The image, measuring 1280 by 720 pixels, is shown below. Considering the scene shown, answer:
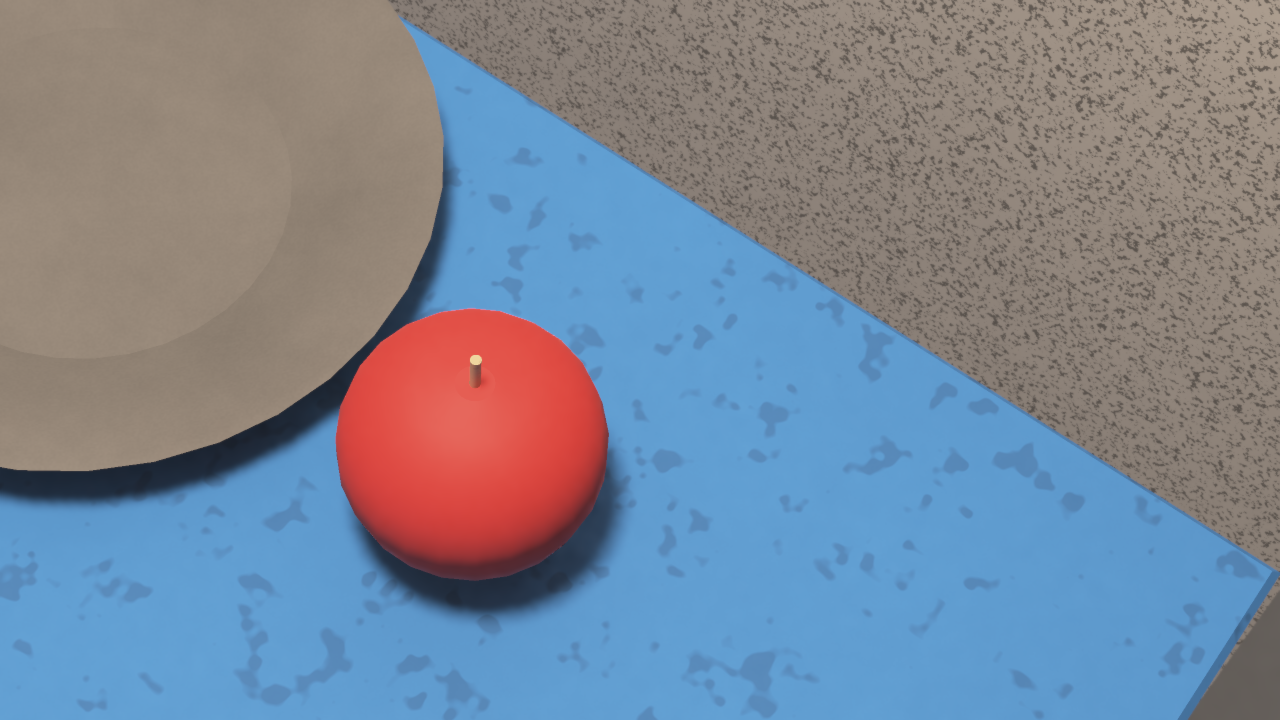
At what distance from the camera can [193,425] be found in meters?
0.572

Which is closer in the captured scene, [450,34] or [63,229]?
[63,229]

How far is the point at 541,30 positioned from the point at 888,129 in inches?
6.23

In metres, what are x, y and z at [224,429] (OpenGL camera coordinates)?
(-0.094, -0.016, -0.570)

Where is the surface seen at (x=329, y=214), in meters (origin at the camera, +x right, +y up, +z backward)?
(-0.075, 0.035, -0.612)

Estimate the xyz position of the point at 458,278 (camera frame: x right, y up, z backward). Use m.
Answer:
(-0.044, 0.020, -0.616)

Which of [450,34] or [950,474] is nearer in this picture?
[950,474]

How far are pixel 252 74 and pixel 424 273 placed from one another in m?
0.071

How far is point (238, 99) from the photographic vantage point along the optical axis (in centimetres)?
63.2

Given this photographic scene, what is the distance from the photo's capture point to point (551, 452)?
1.769ft

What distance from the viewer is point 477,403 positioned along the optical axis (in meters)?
0.536

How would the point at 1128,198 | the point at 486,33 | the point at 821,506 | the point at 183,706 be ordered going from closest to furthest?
the point at 183,706 → the point at 821,506 → the point at 1128,198 → the point at 486,33

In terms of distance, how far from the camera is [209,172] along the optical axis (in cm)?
62.1

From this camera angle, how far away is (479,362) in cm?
52.9

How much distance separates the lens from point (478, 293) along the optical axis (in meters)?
0.615

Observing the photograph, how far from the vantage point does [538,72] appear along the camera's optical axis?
97.8cm

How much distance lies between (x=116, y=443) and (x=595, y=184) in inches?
5.51

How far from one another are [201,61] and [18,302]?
8.2 centimetres

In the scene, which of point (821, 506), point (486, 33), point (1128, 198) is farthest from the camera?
point (486, 33)

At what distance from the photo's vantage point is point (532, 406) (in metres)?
0.539

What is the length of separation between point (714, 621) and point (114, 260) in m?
0.169

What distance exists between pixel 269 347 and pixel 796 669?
0.143 meters
